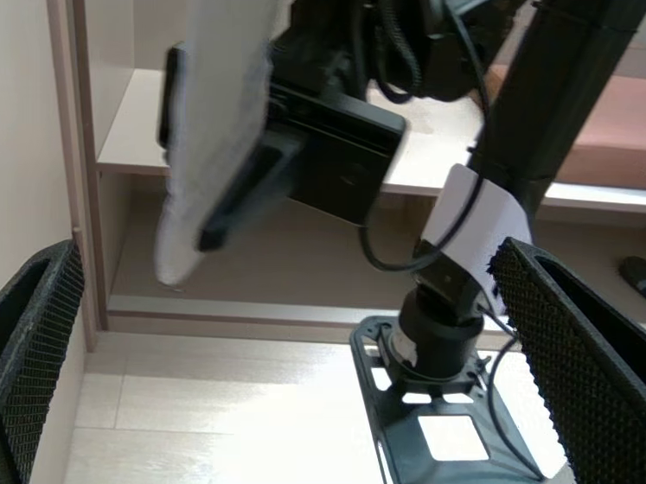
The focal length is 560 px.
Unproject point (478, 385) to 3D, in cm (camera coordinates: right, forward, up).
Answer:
(16.5, 63.4, -15.6)

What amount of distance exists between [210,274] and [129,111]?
0.401 m

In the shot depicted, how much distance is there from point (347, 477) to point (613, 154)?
0.771 m

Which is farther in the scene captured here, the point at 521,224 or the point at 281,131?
the point at 521,224

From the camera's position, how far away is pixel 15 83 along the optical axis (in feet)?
2.034

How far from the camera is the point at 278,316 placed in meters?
1.218

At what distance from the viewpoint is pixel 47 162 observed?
2.511ft

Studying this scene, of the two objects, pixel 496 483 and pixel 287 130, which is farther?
pixel 496 483

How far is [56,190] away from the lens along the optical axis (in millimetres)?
827

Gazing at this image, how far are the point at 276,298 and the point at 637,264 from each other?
0.962 m

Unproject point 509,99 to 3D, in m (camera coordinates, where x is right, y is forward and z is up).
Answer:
(0.144, 0.481, 0.112)

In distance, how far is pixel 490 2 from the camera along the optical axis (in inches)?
14.29

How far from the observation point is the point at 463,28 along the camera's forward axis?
347mm

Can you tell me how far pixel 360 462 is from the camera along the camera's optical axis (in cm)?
103.1

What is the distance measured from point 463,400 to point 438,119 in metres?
0.859

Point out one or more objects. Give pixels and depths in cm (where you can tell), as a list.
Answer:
- tiled floor (224, 442): 101.1 cm
- sign (210, 121)

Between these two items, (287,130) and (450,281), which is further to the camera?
(450,281)

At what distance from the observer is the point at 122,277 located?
4.075 ft
